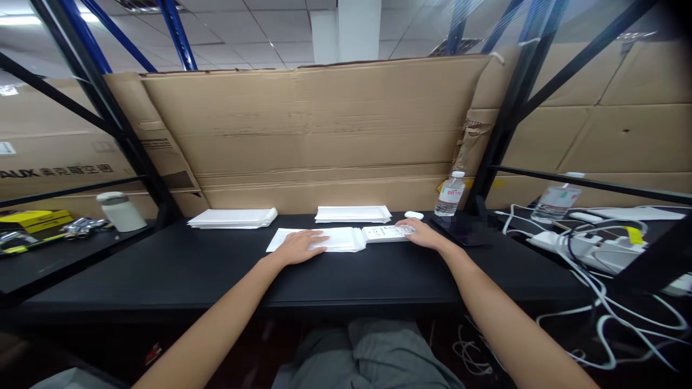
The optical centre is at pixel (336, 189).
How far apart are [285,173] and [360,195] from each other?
29.6 centimetres

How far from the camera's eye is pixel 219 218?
570 millimetres

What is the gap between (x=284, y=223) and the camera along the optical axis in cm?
60.2

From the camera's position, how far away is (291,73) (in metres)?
0.45

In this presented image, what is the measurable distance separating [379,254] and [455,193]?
36.3cm

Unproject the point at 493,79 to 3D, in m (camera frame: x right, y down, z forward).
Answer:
(0.423, -0.394, 0.449)

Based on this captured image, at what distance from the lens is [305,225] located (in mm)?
583

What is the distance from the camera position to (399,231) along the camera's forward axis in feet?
1.52

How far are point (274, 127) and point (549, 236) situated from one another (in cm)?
87.9

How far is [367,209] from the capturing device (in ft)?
1.95

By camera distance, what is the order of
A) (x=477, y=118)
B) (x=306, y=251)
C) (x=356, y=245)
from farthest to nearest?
(x=477, y=118)
(x=356, y=245)
(x=306, y=251)

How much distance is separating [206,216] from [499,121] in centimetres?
101.1

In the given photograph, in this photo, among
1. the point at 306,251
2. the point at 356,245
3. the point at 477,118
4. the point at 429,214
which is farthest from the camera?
the point at 429,214

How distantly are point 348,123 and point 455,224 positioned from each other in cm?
57.0

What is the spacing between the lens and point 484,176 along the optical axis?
0.58 m

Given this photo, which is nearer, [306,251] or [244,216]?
[306,251]

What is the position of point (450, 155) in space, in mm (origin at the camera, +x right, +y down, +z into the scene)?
(392, -161, 575)

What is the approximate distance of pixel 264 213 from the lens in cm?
58.4

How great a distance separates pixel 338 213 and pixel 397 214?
0.21 meters

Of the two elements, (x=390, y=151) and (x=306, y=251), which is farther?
(x=390, y=151)

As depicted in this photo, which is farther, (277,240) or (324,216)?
(324,216)

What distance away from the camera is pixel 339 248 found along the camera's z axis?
1.414 ft

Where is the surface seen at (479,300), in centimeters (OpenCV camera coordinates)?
(23.1, 23.3, 26.8)
